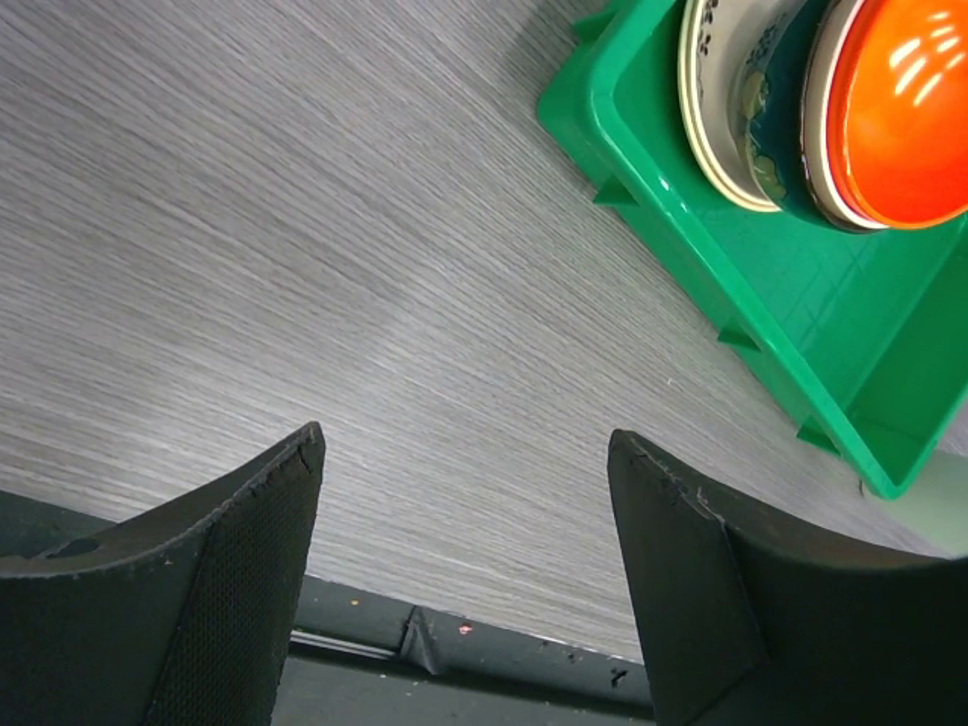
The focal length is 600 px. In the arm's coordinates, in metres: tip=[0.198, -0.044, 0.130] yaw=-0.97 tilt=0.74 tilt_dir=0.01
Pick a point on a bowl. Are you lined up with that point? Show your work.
Bowl: at (899, 105)
Spot straight below the gripper: (344, 337)
Error right in the picture ≈ 0.208 m
Error up in the picture ≈ 0.095 m
Picture right, in the arm's axes = (cos(yaw), sin(yaw)) = (cos(-0.97), sin(-0.97)) = (0.565, -0.825)
Picture up, in the arm's axes = (-sin(yaw), cos(yaw)) = (0.825, 0.565)
Move = error right × picture right + error up × picture up = 0.208 × (0.565, -0.825) + 0.095 × (0.825, 0.565) = (0.196, -0.118) m
Goal = tip + move = (0.198, -0.044) + (0.196, -0.118) = (0.394, -0.162) m
Length of the move = √(0.196² + (-0.118)²) = 0.229 m
Lined up (within 0.02 m)? 0.229 ≥ 0.02, so no
